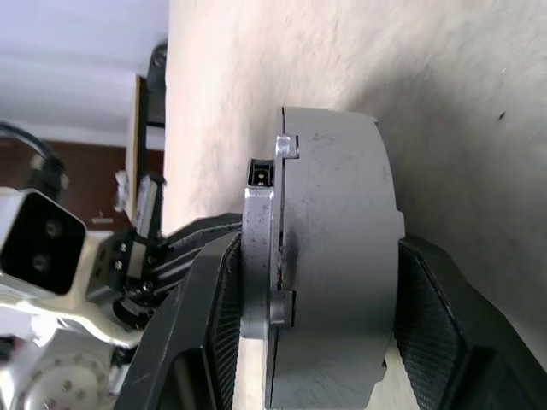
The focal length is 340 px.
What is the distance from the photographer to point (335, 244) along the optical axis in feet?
0.25

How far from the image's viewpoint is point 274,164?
8.8 centimetres

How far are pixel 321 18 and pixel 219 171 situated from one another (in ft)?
0.61

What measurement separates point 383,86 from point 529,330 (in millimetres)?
89

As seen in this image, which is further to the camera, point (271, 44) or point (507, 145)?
point (271, 44)

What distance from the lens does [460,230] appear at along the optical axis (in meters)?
0.10

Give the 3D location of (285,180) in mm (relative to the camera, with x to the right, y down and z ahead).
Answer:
(4, -6, 82)

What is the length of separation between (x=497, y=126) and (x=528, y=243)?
1.19 inches

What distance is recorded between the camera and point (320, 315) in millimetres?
76

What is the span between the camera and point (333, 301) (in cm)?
7.5

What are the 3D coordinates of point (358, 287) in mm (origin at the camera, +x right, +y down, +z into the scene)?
(19, 18, 74)

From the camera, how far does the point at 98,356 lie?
0.24 meters

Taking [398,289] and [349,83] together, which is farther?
[349,83]

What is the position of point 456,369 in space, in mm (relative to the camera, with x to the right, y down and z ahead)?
(34, 30, 61)

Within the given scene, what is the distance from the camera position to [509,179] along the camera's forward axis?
0.08 m

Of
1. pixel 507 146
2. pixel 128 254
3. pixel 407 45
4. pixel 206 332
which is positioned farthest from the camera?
pixel 128 254

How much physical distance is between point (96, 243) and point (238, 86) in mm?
163

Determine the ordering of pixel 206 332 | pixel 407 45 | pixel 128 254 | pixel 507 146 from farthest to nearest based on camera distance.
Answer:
pixel 128 254 → pixel 407 45 → pixel 507 146 → pixel 206 332

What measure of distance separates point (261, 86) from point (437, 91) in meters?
0.15

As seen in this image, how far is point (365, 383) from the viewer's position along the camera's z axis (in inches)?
3.30

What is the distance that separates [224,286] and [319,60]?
0.443 ft

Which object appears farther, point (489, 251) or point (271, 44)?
point (271, 44)

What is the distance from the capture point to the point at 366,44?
13.6 centimetres
